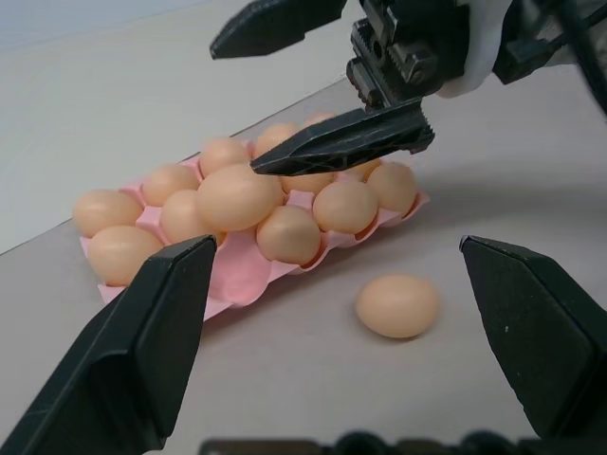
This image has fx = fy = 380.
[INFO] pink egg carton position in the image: (x=249, y=275)
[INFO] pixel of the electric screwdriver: no electric screwdriver visible
